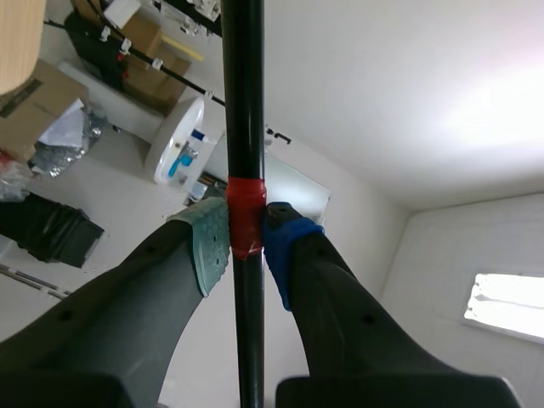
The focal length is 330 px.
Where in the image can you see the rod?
(245, 102)

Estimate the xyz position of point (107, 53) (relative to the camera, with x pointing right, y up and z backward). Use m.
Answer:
(-0.898, 0.789, -1.740)

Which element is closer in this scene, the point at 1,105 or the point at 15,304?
the point at 1,105

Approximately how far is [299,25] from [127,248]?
5.226ft

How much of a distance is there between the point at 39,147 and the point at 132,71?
2.310 feet

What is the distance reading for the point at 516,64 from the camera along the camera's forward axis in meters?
1.197

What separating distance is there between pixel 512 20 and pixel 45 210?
2169 mm

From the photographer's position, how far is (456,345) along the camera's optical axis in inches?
68.03

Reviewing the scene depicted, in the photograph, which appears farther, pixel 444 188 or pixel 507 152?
pixel 444 188

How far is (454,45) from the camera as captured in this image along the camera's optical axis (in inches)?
48.81

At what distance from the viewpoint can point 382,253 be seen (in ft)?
8.452

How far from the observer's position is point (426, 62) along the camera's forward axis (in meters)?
1.362

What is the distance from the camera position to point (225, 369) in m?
2.167

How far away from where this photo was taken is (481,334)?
1.633 metres

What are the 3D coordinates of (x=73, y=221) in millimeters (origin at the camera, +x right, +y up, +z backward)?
(-1076, -102, -1740)

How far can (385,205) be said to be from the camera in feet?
8.598

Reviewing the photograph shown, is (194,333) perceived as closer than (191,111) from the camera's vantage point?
No

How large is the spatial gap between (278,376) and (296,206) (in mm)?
1177
